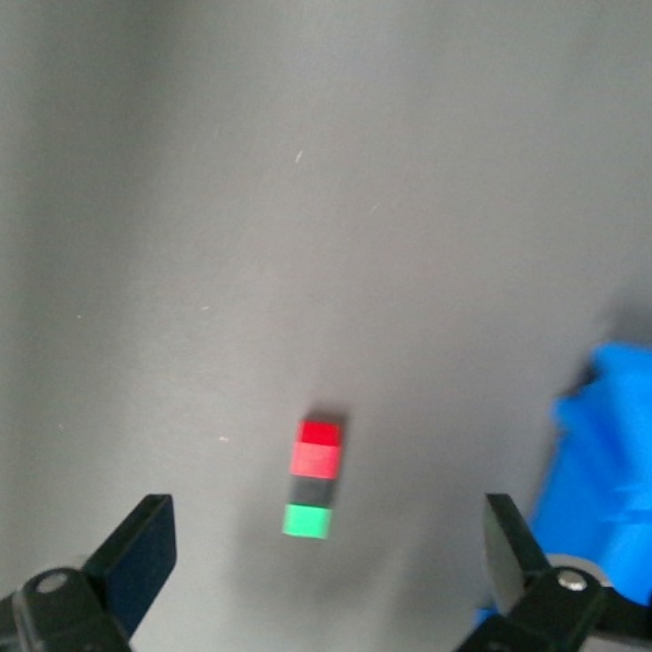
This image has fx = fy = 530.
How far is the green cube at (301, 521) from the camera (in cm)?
50.6
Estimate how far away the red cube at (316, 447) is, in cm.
46.1
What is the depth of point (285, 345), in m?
0.451
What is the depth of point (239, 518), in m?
0.506
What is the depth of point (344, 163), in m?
0.403
